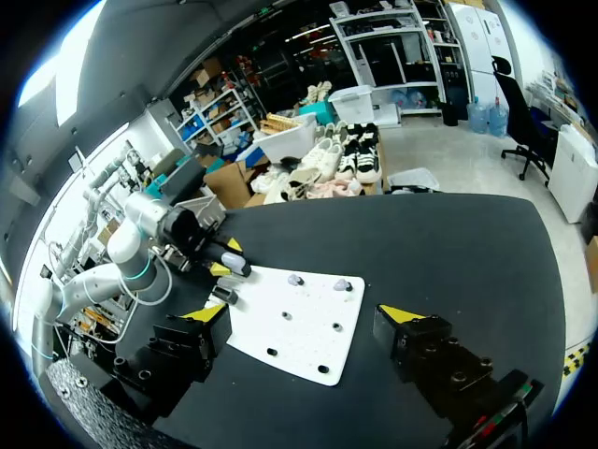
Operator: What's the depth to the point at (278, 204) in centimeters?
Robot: About 51 centimetres from the camera.
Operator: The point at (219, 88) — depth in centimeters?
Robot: 261 centimetres, roughly.
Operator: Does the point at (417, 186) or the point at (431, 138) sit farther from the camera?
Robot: the point at (431, 138)
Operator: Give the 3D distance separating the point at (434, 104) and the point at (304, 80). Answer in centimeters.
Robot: 224 centimetres
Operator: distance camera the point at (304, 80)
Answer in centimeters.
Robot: I'd estimate 276 centimetres.
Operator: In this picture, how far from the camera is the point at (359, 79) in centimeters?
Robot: It's roughly 216 centimetres from the lens.
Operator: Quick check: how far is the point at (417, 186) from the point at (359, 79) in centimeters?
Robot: The distance is about 220 centimetres.
